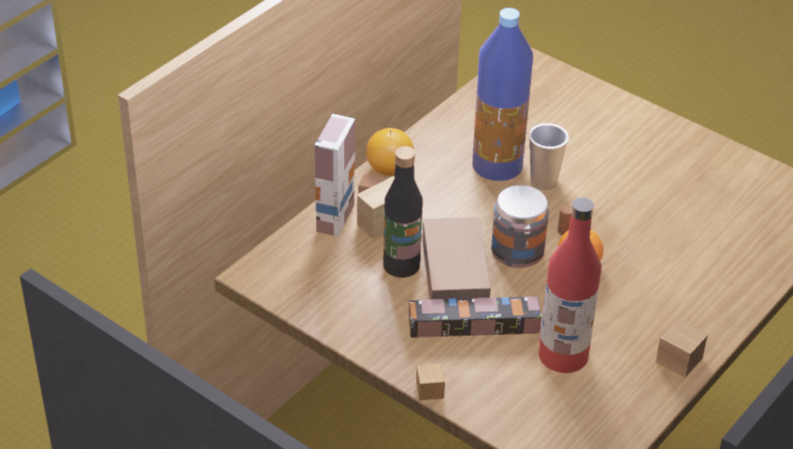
1. Judging from the image, how far is the bottle at [502, 101] from the cube at [681, 348], in m?
The distance is about 0.52 metres.
2. Tell which is farther away: the bottle at [502, 101] or the spot at pixel [712, 398].
The spot at pixel [712, 398], by depth.
3. Checking: how far is the box at [335, 175] from my camera right now, in m?
Close to 2.53 metres.
4. Of the cube at [681, 348] and the spot at pixel [722, 391], is the latter farther from the camera? (yes/no)
Yes.
5. Estimate depth: the spot at pixel [428, 301]. In m, please.
Its depth is about 2.46 metres.
6. The box at [335, 175] from the spot at pixel [428, 301], distance, in m?
0.25 metres or so.
7. Tell me the distance between the spot at pixel [722, 391] and the spot at pixel [518, 212]. In m, please.
About 0.98 metres apart.
8. what's the real distance the spot at pixel [697, 296] to the spot at pixel [401, 216]
In m, please.
That's roughly 0.49 metres.
